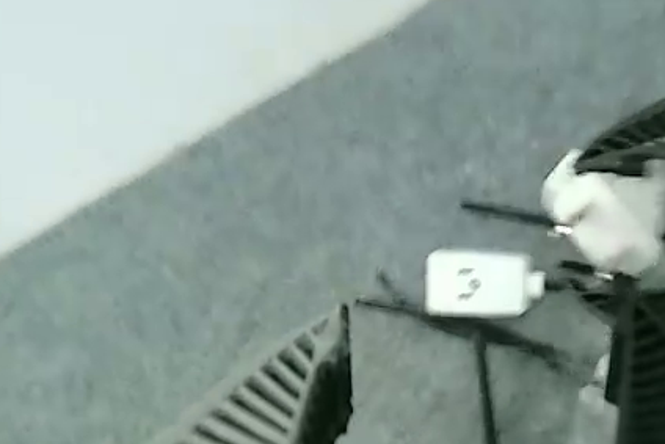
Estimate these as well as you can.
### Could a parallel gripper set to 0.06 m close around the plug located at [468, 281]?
Yes

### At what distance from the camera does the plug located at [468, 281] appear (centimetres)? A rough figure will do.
34 cm

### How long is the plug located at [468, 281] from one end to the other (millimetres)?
58 mm

